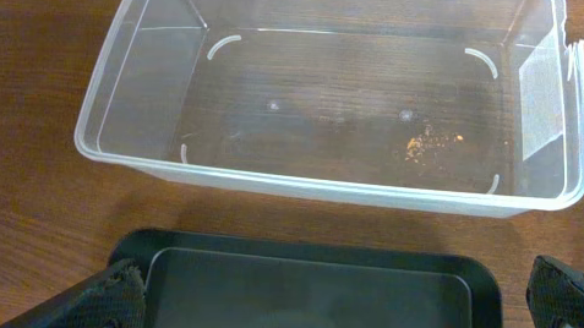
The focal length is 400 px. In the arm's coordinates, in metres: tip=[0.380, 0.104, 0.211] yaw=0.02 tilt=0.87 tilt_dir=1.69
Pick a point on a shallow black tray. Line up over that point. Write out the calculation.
Shallow black tray: pixel (252, 298)
Where the gripper would land: (371, 299)
Error right in the image ≈ -0.090 m
Error up in the image ≈ 0.002 m
Image right, in the arm's axes = (cos(yaw), sin(yaw)) = (cos(0.02), sin(0.02)) = (1.000, 0.020)
Image up, in the arm's axes = (-sin(yaw), cos(yaw)) = (-0.020, 1.000)
Move = error right · image right + error up · image up = -0.090 · (1.000, 0.020) + 0.002 · (-0.020, 1.000) = (-0.090, 0.000) m
Goal = tip + move = (0.380, 0.104) + (-0.090, 0.000) = (0.290, 0.104) m
Distance to move = √((-0.090)² + 0.000²) = 0.090 m
Already lined up (within 0.02 m)? 0.090 ≥ 0.02, so no
